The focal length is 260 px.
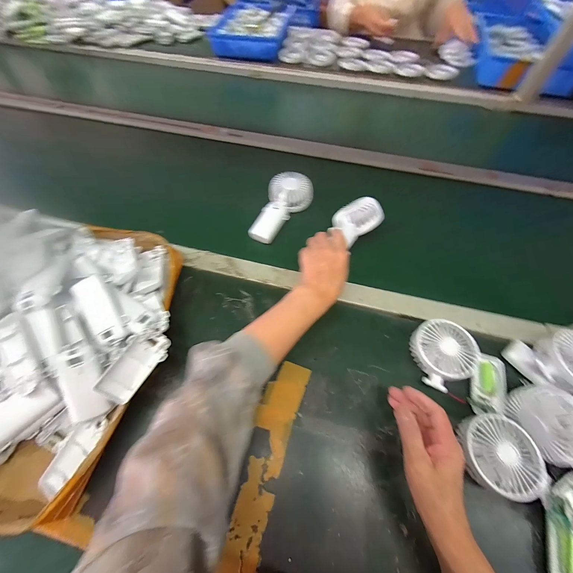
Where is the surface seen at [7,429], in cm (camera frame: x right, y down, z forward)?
(-33.0, 16.9, 30.7)

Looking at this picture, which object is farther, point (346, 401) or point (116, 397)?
point (346, 401)

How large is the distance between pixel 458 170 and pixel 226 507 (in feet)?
2.562

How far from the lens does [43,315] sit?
331 millimetres

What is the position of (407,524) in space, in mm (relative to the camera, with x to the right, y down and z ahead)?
(148, 293, 319)

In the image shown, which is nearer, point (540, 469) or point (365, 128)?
point (540, 469)

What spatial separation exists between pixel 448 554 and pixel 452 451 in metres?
0.086

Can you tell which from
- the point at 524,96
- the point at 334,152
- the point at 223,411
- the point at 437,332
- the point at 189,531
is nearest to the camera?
the point at 189,531

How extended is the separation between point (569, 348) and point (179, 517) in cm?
52.3

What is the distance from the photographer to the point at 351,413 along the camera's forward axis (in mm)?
382

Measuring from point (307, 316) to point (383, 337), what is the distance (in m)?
0.169

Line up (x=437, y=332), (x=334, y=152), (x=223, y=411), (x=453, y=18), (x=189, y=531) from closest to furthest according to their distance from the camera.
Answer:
(x=189, y=531), (x=223, y=411), (x=437, y=332), (x=334, y=152), (x=453, y=18)

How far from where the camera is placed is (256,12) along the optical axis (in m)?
0.999

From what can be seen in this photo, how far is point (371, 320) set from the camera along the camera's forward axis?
446mm

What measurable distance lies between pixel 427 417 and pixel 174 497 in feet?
0.943

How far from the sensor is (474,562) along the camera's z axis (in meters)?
0.239

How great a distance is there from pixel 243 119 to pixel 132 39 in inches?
22.40

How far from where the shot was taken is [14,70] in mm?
1273

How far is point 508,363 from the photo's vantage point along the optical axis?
1.356 ft

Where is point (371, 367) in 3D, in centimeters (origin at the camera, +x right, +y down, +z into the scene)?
(13.5, 13.0, 41.3)

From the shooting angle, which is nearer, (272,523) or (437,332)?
(272,523)

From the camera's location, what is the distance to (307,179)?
0.563 m

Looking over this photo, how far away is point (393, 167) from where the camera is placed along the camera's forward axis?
2.190ft
